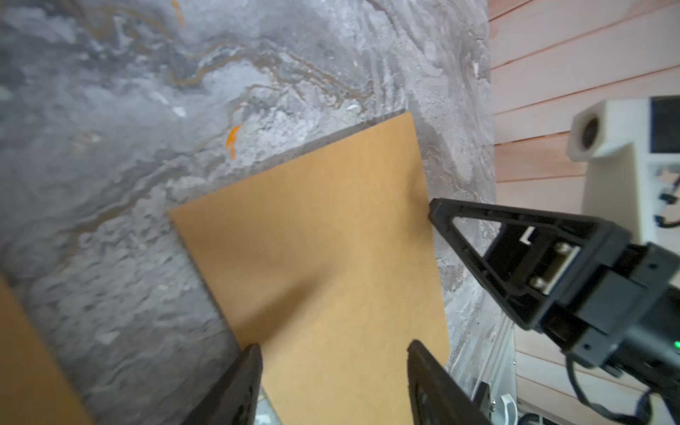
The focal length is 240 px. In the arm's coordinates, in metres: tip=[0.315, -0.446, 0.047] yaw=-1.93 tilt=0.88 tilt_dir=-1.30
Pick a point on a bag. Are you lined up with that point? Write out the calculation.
Bag: pixel (330, 239)
Spot straight below the gripper: (297, 331)
Error right in the image ~ 0.020 m
Error up in the image ~ 0.040 m
Image right, in the arm's axes = (cos(yaw), sin(yaw)) = (cos(-1.93), sin(-1.93)) = (-0.352, -0.936)
Image up, in the arm's axes = (-sin(yaw), cos(yaw)) = (0.936, -0.352)
Move = error right * image right + error up * image up = 0.020 * (-0.352, -0.936) + 0.040 * (0.936, -0.352) = (0.030, -0.033) m
Target = tip + move = (0.315, -0.446) + (0.030, -0.033) = (0.345, -0.479) m
Distance to move = sqrt(0.030**2 + (-0.033)**2) = 0.045 m
Lined up (within 0.02 m)? 0.045 >= 0.02, so no
